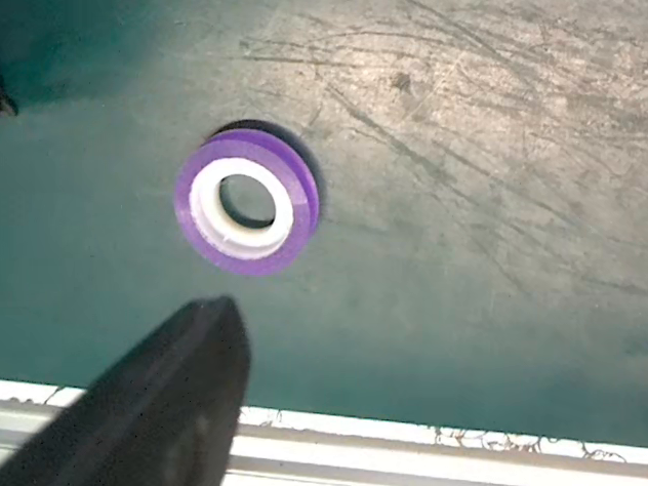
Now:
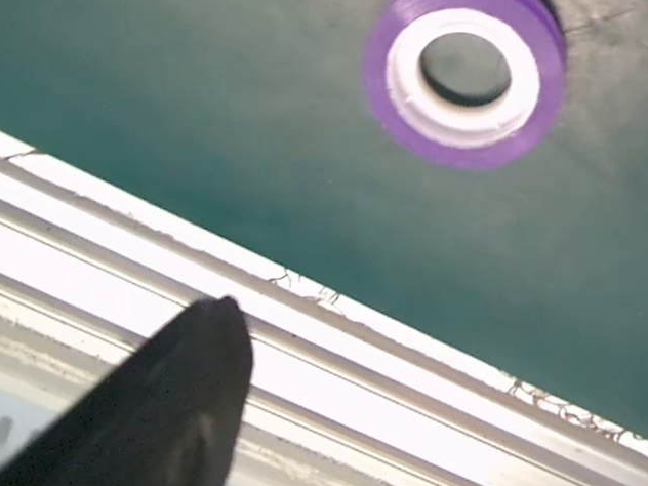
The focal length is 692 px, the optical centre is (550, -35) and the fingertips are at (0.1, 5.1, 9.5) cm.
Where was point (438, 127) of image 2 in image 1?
[253, 248]
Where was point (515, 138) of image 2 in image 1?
[296, 232]
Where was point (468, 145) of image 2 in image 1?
[274, 251]
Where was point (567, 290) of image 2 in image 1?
[411, 333]
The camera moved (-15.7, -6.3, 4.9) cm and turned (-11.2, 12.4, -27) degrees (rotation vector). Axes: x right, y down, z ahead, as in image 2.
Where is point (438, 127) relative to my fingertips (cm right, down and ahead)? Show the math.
Match in image 1: (253, 248)
Lens distortion: small
Corrected for the turn = (253, 248) rotated by (11.2, -12.4, 27) degrees = (-3, -82)
Shift in x = -3 − 438 = -441 px
Pixels from centre = -3 − 550 = -553 px
Depth = (focal length × move right − pixels from centre × move ahead) ÷ shift = (692 × (-15.7) − (-553) × 4.9) ÷ (-441) = (-10864.4 − (-2709.7)) ÷ (-441) = -8154.7 ÷ (-441) = 18.5 cm
Right of the camera ≈ -3.0 cm
Down from the camera ≈ 4.0 cm
Offset = (right, down, depth) − fingertips = (-3.0, 4.0, 18.5) − (0.1, 5.1, 9.5) = (-3.1, -1.1, 9.0) cm
If I closed now, would that point be between the fingertips? no
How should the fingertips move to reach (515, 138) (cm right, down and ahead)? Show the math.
Match in image 1: (296, 232)
Lens distortion: small
Corrected for the turn = (296, 232) rotated by (11.2, -12.4, 27) degrees = (53, -76)
Shift in x = 53 − 515 = -462 px
Pixels from centre = 53 − 550 = -497 px
Depth = (focal length × move right − pixels from centre × move ahead) ÷ shift = (692 × (-15.7) − (-497) × 4.9) ÷ (-462) = (-10864.4 − (-2435.3)) ÷ (-462) = -8429.1 ÷ (-462) = 18.2 cm
Right of the camera ≈ -0.9 cm
Down from the camera ≈ 4.3 cm
Offset = (right, down, depth) − fingertips = (-0.9, 4.3, 18.2) − (0.1, 5.1, 9.5) = (-1.0, -0.8, 8.7) cm
If I closed now, would that point be between the fingertips? no
